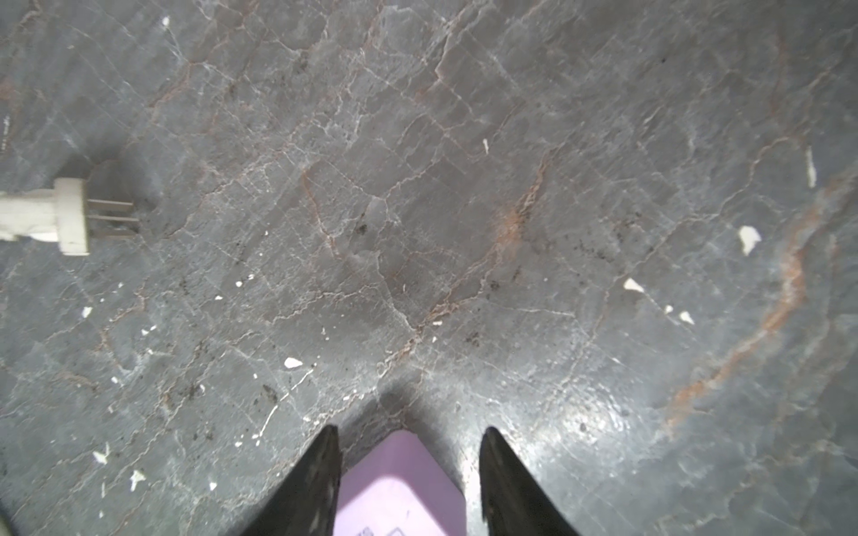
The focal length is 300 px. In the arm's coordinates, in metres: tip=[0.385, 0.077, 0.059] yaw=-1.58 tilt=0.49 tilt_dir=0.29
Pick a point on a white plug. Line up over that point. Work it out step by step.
White plug: at (60, 218)
Spot straight below the gripper: (423, 380)
Gap right in the image ≈ -0.151 m
Gap up in the image ≈ 0.071 m
Image right, in the arm's axes = (cos(yaw), sin(yaw)) = (cos(-1.58), sin(-1.58)) = (-0.009, -1.000)
Image up, in the arm's axes = (-sin(yaw), cos(yaw)) = (1.000, -0.009)
Move = gap right * image right + gap up * image up = -0.151 * (-0.009, -1.000) + 0.071 * (1.000, -0.009) = (0.072, 0.150) m
Target = tip + move = (0.385, 0.077) + (0.072, 0.150) = (0.457, 0.227) m
Length of the move = sqrt(0.072^2 + 0.150^2) = 0.166 m
Lined up to begin with (within 0.02 m)? 0.166 >= 0.02, so no
